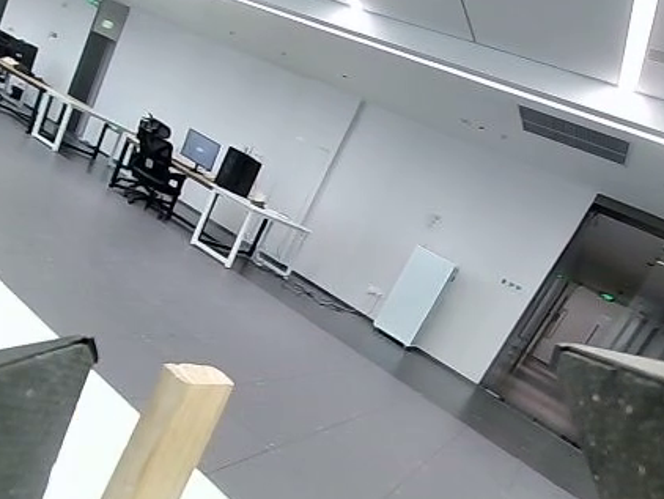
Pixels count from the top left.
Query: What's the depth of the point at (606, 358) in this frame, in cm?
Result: Close to 7.7 centimetres.
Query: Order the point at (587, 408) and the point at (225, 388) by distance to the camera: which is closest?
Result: The point at (587, 408), it seems.
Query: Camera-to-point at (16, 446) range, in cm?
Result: Roughly 6.6 centimetres from the viewpoint.
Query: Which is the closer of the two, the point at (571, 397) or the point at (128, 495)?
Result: The point at (571, 397), it seems.
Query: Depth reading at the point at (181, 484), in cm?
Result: 21.0 centimetres or so.
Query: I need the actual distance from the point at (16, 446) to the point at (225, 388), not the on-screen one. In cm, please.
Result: 16.5 centimetres
